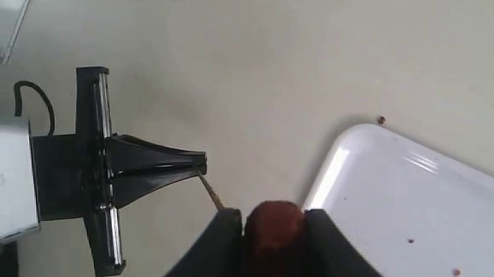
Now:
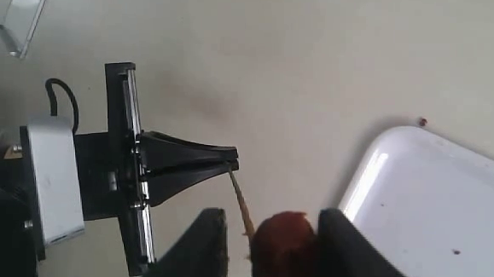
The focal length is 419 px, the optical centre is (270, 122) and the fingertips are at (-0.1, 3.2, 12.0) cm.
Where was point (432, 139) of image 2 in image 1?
[390, 135]
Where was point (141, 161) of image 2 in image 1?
[106, 164]
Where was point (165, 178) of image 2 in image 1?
[131, 181]
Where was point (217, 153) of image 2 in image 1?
[187, 157]
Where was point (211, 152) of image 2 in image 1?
[180, 157]
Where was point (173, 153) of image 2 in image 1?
[141, 157]
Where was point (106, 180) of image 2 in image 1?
[70, 181]
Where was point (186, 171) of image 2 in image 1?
[154, 174]
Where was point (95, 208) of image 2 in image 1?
[58, 208]
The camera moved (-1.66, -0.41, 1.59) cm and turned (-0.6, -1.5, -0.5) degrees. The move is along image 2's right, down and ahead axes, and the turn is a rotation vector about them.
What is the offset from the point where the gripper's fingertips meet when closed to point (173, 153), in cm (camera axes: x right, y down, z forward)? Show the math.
Same point in image 1: (141, 157)
Lens distortion: small
With the camera's turn undone = (141, 157) rotated by (0.6, 1.5, 0.5) degrees = (153, 151)
Parallax in x = 153 - 173 = -20 px
Pixels from centre = 153 - 270 = -117 px
Depth = (focal length * move right - pixels from centre * move ahead) / parallax = (419 * (-1.66) - (-117) * 1.59) / (-20) = (-695.54 - (-186.03)) / (-20) = -509.51 / (-20) = 25.5 cm
Right of the camera = (x - centre x) * depth / focal length = (173 - 270) * 25.5 / 419 = -5.9 cm
Down from the camera = (y - centre y) * depth / focal length = (153 - 122) * 25.5 / 419 = 1.9 cm
Offset = (right, down, depth) - fingertips = (-5.9, 1.9, 25.5) - (-0.1, 3.2, 12.0) = (-5.8, -1.3, 13.5) cm
Between the fingers? no
